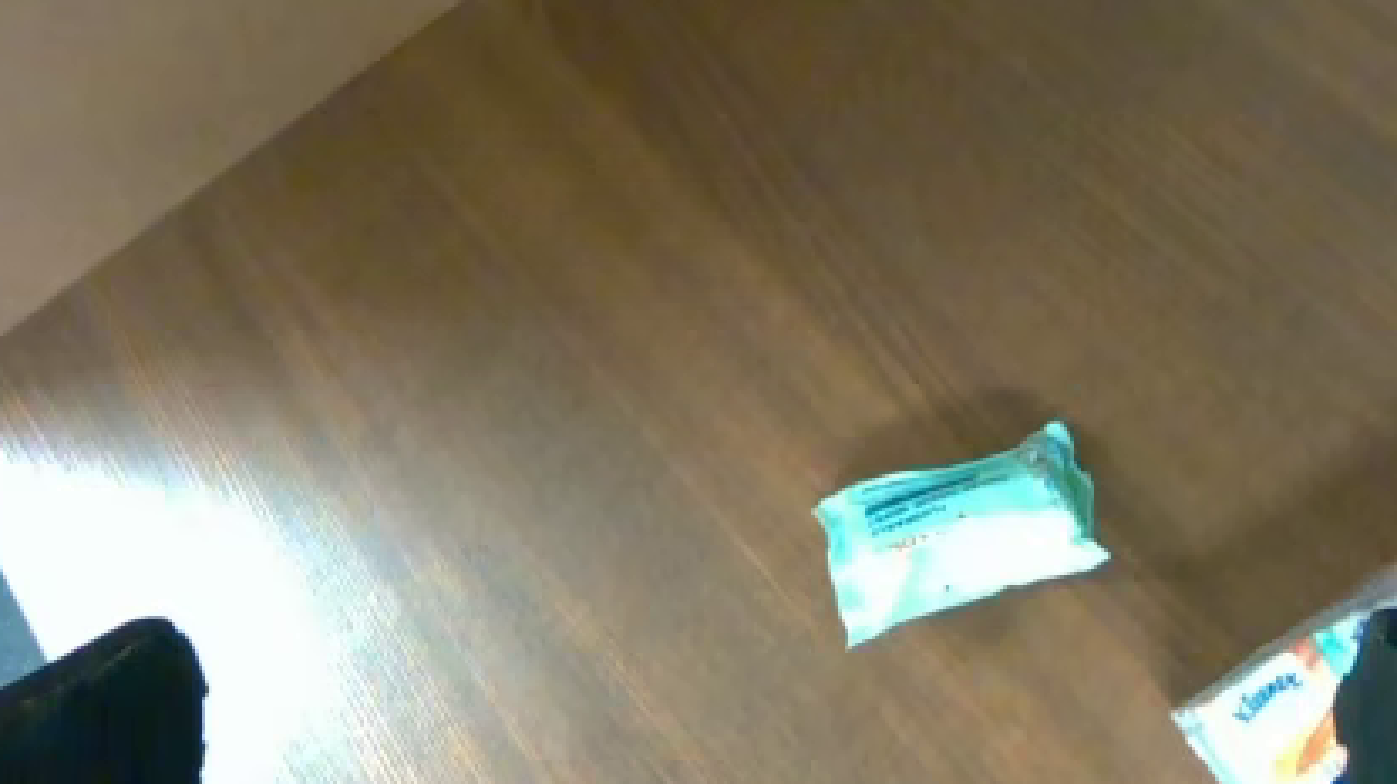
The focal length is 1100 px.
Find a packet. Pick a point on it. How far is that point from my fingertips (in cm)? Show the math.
Where the fingertips would meet: pixel (802, 679), depth ≈ 9.5 cm
Packet: pixel (950, 536), depth ≈ 44.3 cm
Forward = object depth − fingertip depth = 44.3 − 9.5 = 34.8 cm
Right of the fingertips ≈ 5.7 cm
Down from the fingertips ≈ 6.5 cm
Distance = √(forward² + right² + down²) = √(34.8² + 5.7² + 6.5²) = 35.9 cm
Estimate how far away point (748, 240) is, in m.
0.558
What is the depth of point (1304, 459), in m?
0.488
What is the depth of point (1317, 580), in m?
0.467
